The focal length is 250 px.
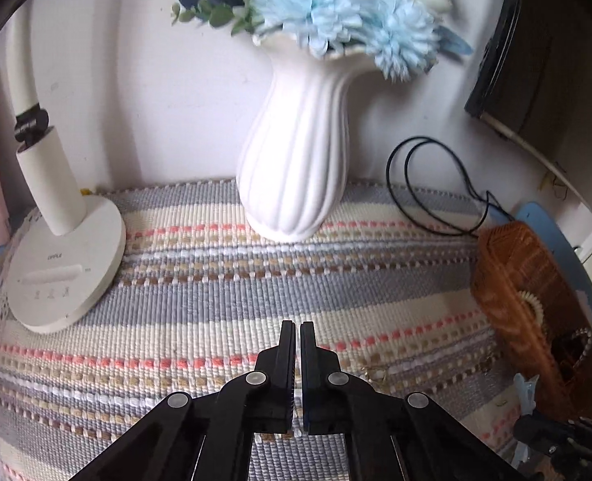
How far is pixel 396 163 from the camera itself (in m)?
0.319

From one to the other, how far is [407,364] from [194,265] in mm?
196

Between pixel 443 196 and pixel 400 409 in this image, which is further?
pixel 443 196

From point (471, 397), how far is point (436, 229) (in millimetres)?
212

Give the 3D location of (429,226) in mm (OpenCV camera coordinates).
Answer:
(173, -20, 296)

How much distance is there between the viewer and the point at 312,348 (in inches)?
3.80

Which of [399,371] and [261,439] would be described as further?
[399,371]

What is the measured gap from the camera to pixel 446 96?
24.8 centimetres

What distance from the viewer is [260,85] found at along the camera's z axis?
21.8 centimetres

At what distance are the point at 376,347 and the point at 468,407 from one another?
110 mm

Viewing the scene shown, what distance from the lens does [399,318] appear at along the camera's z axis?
201 mm

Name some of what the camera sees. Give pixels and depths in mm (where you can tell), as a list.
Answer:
- clip (524, 387)
- dark monitor (551, 83)
- white ribbed vase (295, 165): 169 mm
- mat (223, 292): 191 mm
- basket (506, 292): 167 mm
- black cord (432, 186)

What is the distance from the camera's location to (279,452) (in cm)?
11.9

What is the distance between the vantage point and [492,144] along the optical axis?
0.308m

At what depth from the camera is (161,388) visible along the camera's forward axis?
0.132 metres

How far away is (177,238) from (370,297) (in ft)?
0.604

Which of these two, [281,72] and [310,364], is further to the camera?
[281,72]

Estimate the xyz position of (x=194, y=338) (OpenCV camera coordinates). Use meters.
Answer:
(-0.074, 0.069, 0.162)
